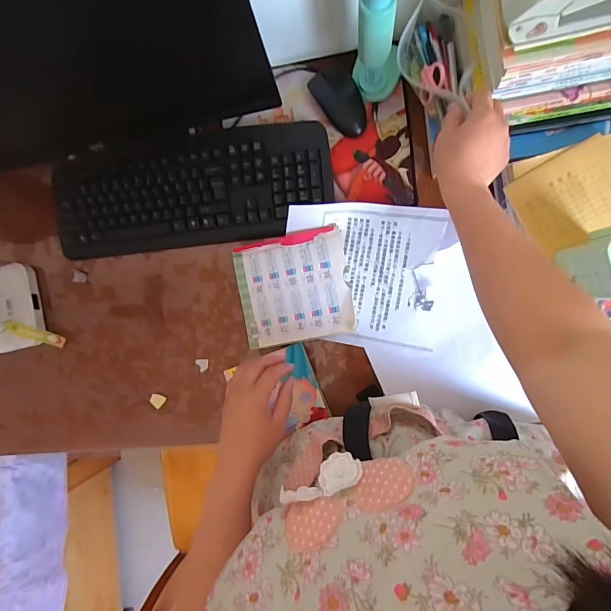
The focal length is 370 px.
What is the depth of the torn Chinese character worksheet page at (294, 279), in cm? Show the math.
Opposite edges: (241, 307), (349, 286)
Real span ≈ 16.1 cm
Span in the image = √((349 − 241)² + (307 − 286)²) = 110 px
Distance = focal length × real span / span in the image = 370 × 16.1 / 110 = 54.2 cm
